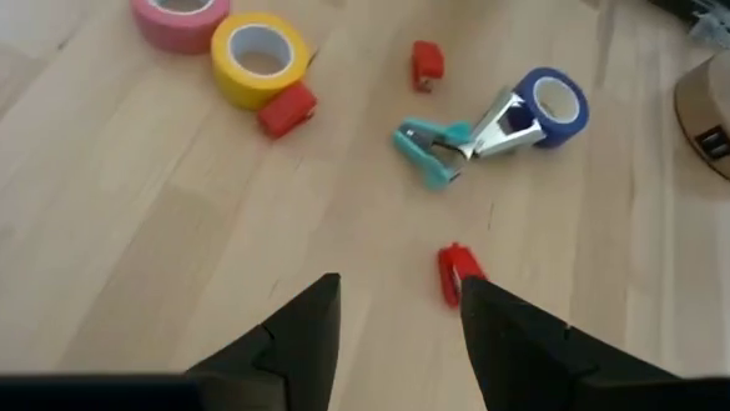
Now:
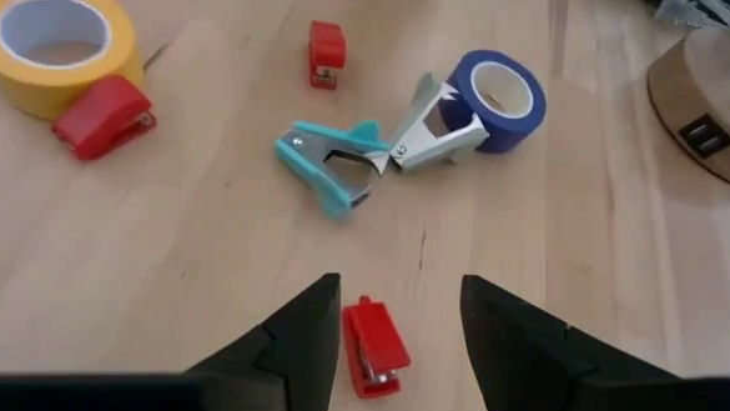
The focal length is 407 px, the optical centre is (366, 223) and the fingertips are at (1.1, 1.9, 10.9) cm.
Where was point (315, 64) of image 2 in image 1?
[418, 74]
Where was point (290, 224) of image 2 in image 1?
[402, 192]
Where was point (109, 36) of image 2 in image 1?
[292, 56]
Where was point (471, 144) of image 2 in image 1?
[530, 141]
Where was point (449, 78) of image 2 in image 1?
[516, 88]
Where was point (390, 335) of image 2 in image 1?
[473, 267]
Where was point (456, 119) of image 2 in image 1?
[519, 121]
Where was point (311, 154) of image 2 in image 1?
[421, 143]
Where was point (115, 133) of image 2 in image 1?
[294, 122]
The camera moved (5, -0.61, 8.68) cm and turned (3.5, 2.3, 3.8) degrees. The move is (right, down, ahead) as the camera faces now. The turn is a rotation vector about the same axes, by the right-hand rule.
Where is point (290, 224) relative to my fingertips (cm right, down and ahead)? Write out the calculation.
Match in image 1: (402, 192)
Lens distortion: small
Corrected for the turn = (402, 192) rotated by (-3.5, -2.3, -3.8) degrees = (384, 215)
Shift in x = 384 - 290 = 94 px
Pixels from centre = 384 - 366 = 18 px
Depth = (focal length · move right - pixels from centre · move ahead) / shift = (407 · 5 - 18 · 8.68) / 94 = (2035 - 156.24) / 94 = 1878.76 / 94 = 20.0 cm
Right of the camera = (x - centre x) · depth / focal length = (290 - 366) · 20.0 / 407 = -3.7 cm
Down from the camera = (y - centre y) · depth / focal length = (224 - 223) · 20.0 / 407 = 0.0 cm
Offset = (right, down, depth) - fingertips = (-3.7, 0.0, 20.0) - (1.1, 1.9, 10.9) = (-4.8, -1.9, 9.1) cm
Between the fingers? no
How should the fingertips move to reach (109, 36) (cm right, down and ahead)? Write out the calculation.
Match in image 1: (292, 56)
Lens distortion: small
Corrected for the turn = (292, 56) rotated by (-3.5, -2.3, -3.8) degrees = (267, 89)
Shift in x = 267 - 109 = 158 px
Pixels from centre = 267 - 366 = -99 px
Depth = (focal length · move right - pixels from centre · move ahead) / shift = (407 · 5 - (-99) · 8.68) / 158 = (2035 - (-859.32)) / 158 = 2894.32 / 158 = 18.3 cm
Right of the camera ≈ -11.7 cm
Down from the camera ≈ -8.5 cm
Offset = (right, down, depth) - fingertips = (-11.7, -8.5, 18.3) - (1.1, 1.9, 10.9) = (-12.8, -10.4, 7.4) cm
Between the fingers? no
